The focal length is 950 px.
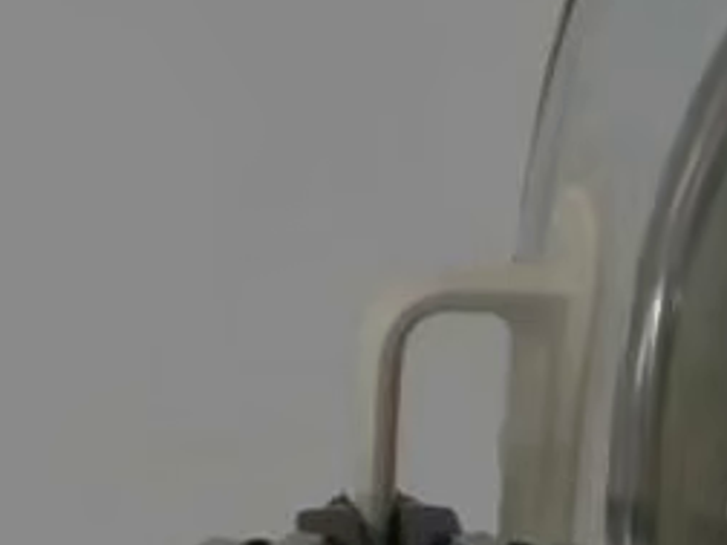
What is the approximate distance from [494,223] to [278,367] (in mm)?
132

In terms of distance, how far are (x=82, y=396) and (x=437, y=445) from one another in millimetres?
185

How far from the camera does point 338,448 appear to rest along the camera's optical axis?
0.495m

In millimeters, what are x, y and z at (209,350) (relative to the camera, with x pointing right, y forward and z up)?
(-78, 478, -39)

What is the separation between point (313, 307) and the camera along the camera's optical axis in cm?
47.8

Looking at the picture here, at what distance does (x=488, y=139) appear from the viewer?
0.475 meters

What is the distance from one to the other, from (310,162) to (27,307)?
0.157 meters

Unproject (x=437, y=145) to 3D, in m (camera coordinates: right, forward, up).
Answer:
(0.036, 0.473, 0.063)

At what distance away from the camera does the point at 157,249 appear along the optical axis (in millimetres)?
465

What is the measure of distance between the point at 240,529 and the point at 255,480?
0.094ft

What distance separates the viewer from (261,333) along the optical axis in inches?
18.86

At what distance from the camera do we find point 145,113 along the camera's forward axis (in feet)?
1.492

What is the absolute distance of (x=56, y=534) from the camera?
0.489 metres

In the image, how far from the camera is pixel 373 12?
461mm

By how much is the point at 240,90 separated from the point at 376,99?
66 millimetres

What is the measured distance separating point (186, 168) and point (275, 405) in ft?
0.421

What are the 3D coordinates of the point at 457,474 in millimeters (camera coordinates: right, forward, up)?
(49, 505, -107)

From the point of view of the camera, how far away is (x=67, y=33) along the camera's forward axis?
1.463 ft
